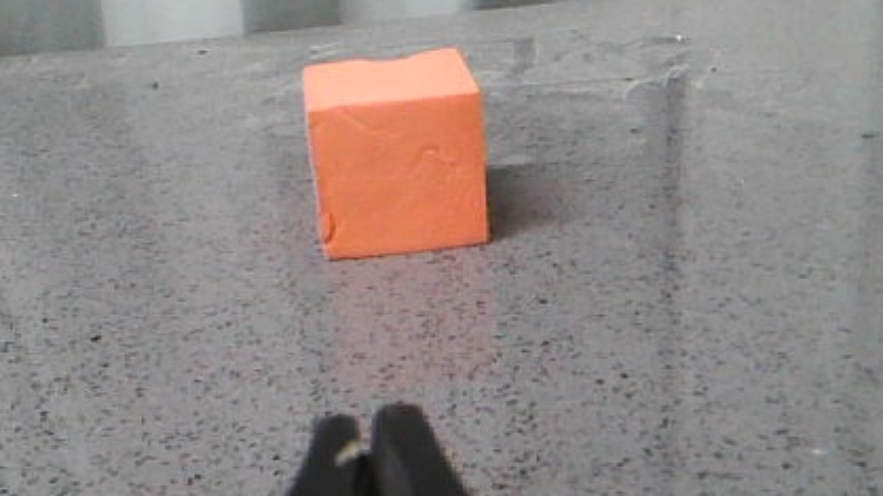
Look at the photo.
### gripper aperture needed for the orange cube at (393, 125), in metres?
The real width of the orange cube at (393, 125) is roughly 0.060 metres.

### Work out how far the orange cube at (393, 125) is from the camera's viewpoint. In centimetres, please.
The orange cube at (393, 125) has a depth from the camera of 35.2 centimetres.

